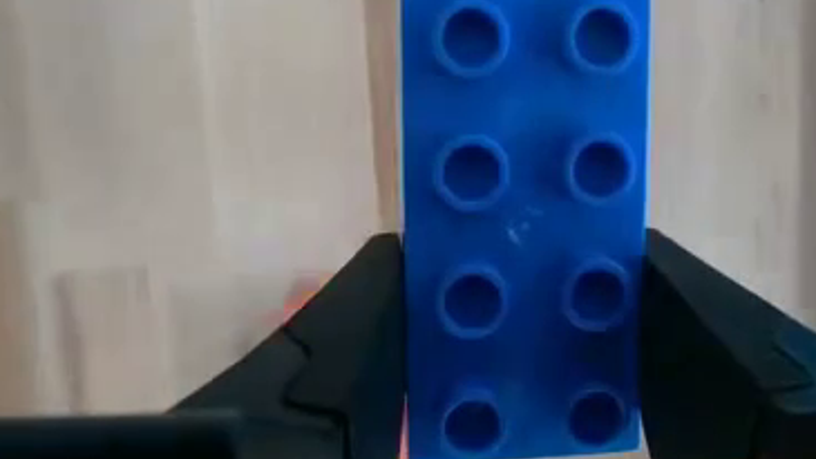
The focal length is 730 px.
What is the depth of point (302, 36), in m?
0.190
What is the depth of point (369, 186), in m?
0.197
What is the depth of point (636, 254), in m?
0.091
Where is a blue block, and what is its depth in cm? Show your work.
Location: (524, 45)
Edge pixels: (405, 220), (642, 220)
Span in pixels = 642 - 405 = 237 px
Physical span ≈ 3.0 cm
Distance = focal length · physical span / span in pixels = 730 · 3.0 / 237 = 9.2 cm
